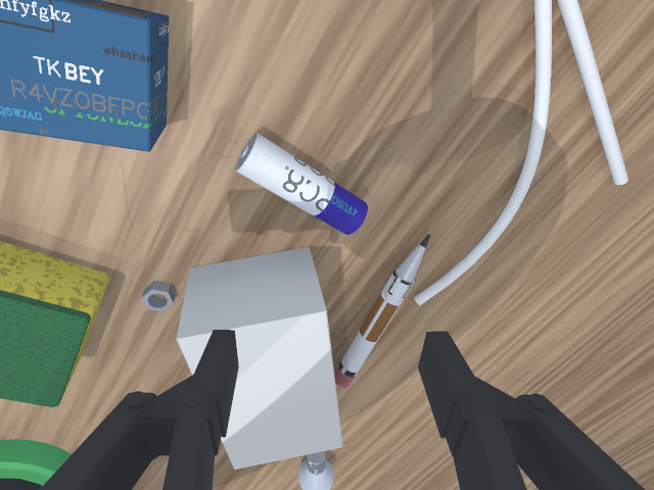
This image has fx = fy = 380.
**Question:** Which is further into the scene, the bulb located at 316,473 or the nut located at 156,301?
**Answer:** The bulb, I'd say.

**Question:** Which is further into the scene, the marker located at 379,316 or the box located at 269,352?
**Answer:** The marker, I'd say.

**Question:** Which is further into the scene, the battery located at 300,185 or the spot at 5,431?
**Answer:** The spot at 5,431, I'd say.

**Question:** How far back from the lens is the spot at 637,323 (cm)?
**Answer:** I'd say 33.2 cm.

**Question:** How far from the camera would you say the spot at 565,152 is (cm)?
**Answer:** Around 22.8 cm.

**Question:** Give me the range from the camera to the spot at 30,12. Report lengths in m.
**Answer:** Close to 0.114 m.

